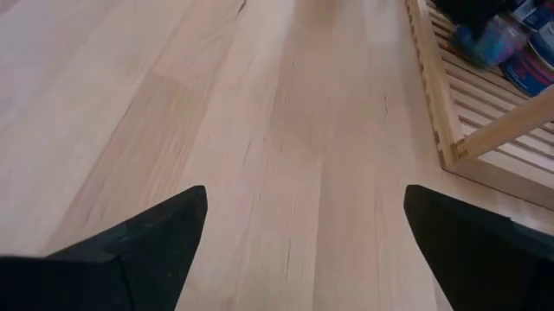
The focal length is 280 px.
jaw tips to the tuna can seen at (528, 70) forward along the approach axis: 29.8 centimeters
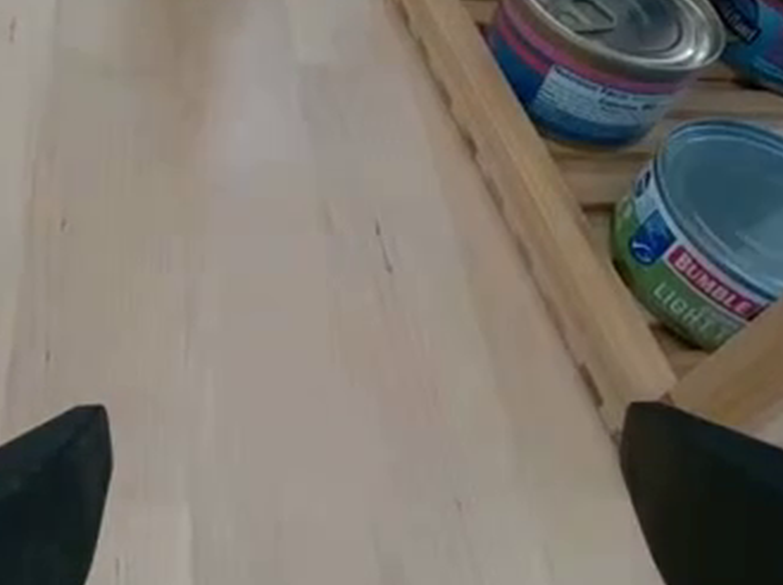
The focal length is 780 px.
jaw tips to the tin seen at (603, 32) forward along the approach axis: 21.5 centimeters
